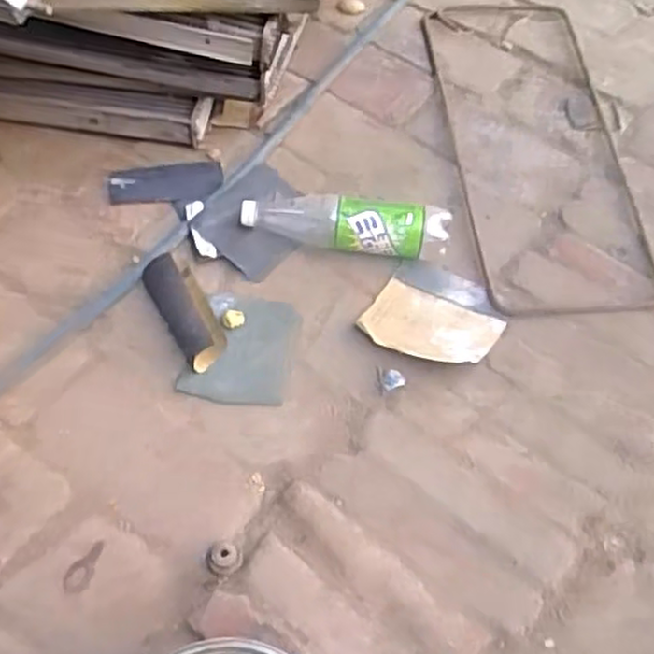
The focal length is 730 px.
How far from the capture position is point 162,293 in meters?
0.77

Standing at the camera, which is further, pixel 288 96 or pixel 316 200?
pixel 288 96

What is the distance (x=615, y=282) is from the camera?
83.7cm

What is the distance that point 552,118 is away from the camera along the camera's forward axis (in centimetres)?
98.4

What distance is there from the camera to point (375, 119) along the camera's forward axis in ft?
3.22

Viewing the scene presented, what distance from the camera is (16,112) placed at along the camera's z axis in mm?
936

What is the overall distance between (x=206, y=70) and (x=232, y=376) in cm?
37.4

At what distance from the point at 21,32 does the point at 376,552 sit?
2.358 feet

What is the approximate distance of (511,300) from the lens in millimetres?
825

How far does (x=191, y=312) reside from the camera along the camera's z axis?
0.76 m

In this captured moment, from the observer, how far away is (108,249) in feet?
2.77

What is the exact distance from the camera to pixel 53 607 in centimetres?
63.1

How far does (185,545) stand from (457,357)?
32.8cm

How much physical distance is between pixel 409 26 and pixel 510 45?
150mm

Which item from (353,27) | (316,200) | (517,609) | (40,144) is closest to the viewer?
(517,609)

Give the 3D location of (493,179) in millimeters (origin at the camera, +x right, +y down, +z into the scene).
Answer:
(214, -189, 938)

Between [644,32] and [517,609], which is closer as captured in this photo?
[517,609]

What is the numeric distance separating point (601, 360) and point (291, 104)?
52.2 centimetres

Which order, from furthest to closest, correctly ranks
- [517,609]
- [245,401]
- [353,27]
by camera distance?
[353,27] → [245,401] → [517,609]

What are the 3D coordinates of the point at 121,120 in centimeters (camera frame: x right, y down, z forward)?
(-25.9, -26.0, 91.8)

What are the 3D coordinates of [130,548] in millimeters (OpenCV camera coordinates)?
(-178, 200, 660)

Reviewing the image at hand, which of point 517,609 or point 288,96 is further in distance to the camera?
point 288,96

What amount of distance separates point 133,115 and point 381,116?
0.33 meters
